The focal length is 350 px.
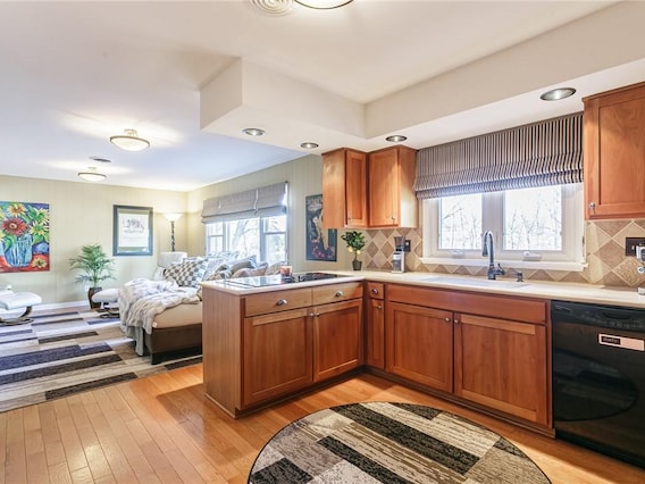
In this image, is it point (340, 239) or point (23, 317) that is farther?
point (23, 317)

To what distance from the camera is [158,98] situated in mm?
2926

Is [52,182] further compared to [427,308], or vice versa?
[52,182]

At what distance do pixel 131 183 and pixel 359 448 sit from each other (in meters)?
6.91

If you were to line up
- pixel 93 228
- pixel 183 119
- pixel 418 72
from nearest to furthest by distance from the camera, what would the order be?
1. pixel 418 72
2. pixel 183 119
3. pixel 93 228

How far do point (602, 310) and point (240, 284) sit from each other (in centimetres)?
229

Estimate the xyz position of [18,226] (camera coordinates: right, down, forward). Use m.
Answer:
(-5.18, -0.26, 6.09)

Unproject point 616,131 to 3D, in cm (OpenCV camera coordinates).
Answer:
(173, -65, 203)

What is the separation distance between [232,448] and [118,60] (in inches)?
101

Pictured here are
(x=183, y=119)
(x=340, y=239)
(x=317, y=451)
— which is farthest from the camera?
(x=340, y=239)

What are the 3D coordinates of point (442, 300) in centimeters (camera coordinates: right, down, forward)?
(89, 43, 258)

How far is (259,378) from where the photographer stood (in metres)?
2.47

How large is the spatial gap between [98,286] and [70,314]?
720 millimetres

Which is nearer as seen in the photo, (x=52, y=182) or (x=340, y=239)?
(x=340, y=239)

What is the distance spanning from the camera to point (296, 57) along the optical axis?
230 centimetres

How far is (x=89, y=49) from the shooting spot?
2.22 meters

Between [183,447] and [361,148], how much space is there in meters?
2.78

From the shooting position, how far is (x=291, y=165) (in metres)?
4.83

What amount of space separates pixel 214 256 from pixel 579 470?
203 inches

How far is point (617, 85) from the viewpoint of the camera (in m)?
1.98

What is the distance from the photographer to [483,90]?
2284 mm

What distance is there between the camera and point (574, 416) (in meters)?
2.01

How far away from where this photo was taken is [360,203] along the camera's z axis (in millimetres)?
3547
